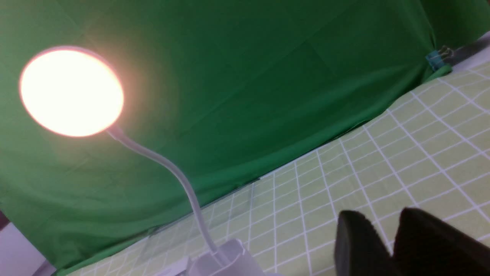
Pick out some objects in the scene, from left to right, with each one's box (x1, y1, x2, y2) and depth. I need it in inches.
1. green cloth: [0, 0, 490, 274]; 26.3 in
2. blue binder clip: [425, 46, 454, 72]; 24.3 in

